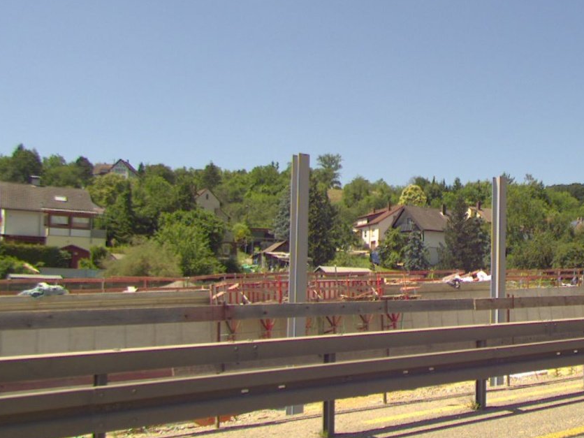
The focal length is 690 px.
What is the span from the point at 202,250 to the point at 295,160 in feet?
197

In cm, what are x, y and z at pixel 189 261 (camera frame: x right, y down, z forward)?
(-951, 405, 6944)

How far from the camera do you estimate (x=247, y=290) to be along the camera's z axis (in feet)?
107

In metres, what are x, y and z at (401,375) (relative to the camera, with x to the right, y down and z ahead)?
(6.10, 8.36, 37.77)

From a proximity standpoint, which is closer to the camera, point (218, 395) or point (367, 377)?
point (218, 395)

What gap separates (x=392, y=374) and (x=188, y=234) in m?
41.0

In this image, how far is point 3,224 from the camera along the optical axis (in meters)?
86.1

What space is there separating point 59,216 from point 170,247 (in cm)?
1974

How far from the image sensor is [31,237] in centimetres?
8411

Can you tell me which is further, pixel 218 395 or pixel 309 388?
pixel 309 388

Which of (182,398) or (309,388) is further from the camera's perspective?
(309,388)

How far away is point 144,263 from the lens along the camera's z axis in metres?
56.9

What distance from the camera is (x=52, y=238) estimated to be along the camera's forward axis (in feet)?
279

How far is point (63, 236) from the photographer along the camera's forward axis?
280 ft

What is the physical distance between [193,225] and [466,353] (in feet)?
233

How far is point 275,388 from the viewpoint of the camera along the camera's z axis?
34610mm

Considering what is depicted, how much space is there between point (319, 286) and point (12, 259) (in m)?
36.0

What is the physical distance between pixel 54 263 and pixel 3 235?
42.6 ft

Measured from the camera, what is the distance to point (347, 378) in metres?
36.6

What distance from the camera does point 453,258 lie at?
76.6 m

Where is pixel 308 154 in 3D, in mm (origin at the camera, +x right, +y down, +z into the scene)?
(320, -1051, 12021)
